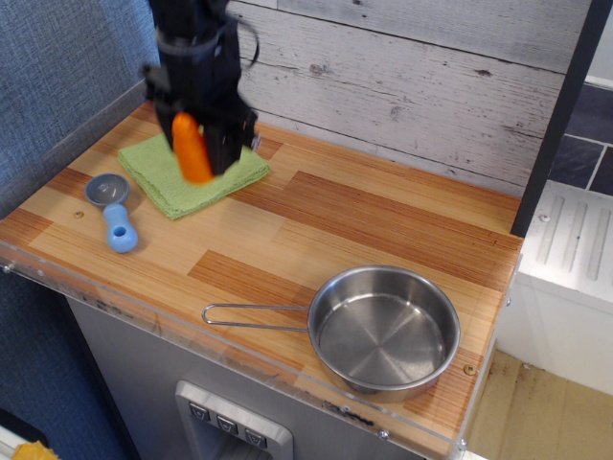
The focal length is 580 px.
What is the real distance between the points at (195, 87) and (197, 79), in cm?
0.7
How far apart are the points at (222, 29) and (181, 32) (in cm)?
3.1
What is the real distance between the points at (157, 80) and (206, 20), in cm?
6.9
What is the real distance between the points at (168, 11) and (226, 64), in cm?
6.0
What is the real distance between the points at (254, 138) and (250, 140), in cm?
0.4
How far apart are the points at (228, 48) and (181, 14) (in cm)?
5.0
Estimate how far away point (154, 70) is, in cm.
41.7
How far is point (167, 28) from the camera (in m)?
0.36
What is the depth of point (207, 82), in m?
0.39
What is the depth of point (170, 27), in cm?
35.6
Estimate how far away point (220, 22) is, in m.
0.38
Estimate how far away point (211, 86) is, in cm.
39.5
